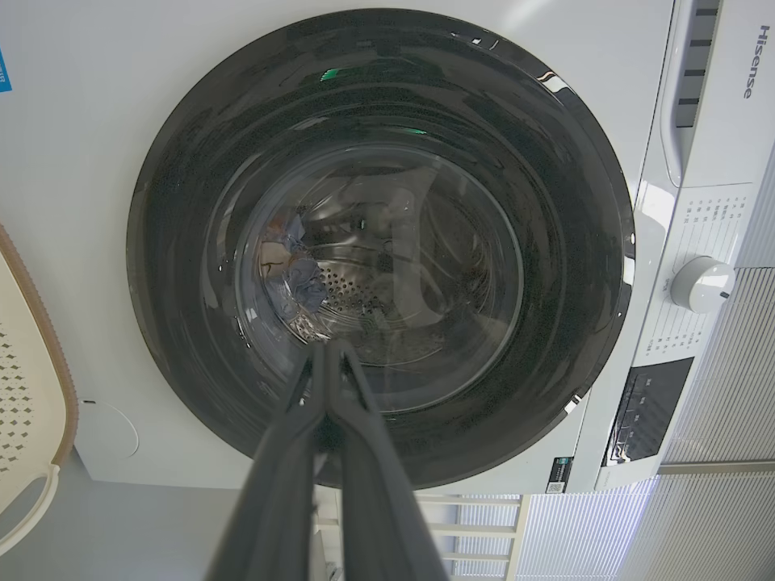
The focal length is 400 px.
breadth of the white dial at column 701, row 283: 5 cm.
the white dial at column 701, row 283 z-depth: 34 cm.
